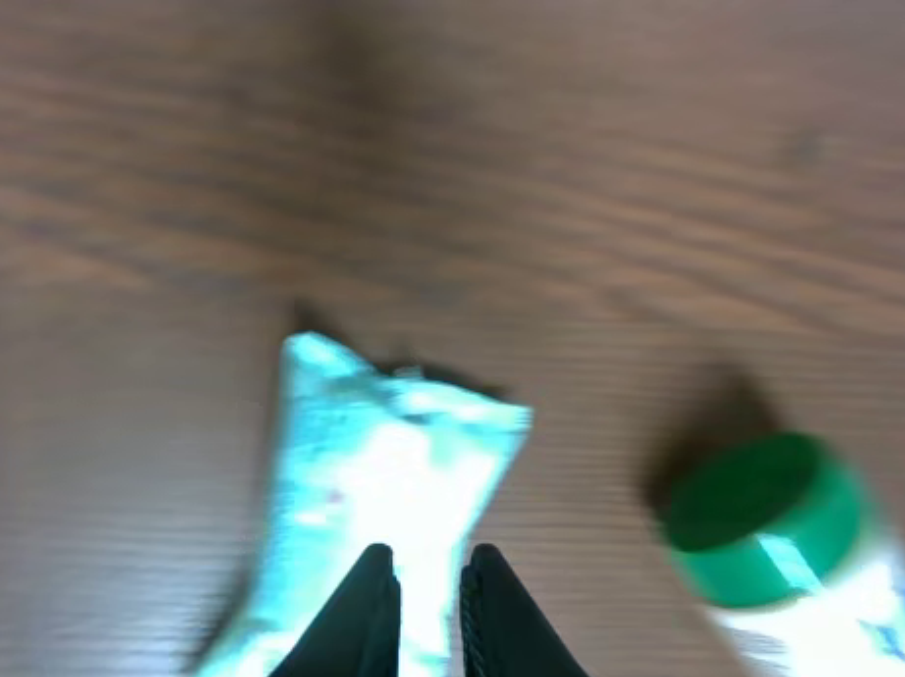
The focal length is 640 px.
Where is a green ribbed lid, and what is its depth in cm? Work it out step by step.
Position in the image: (770, 509)
Edge pixels: (681, 572), (850, 469)
Size in pixels = √((850 - 681)² + (572 - 469)²) = 198 px
Physical size ≈ 6.5 cm
Distance from the camera = focal length × physical size / size in pixels = 640 × 6.5 / 198 = 21.0 cm
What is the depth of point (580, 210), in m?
0.257
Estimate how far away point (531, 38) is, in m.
0.258
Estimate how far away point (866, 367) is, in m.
0.282
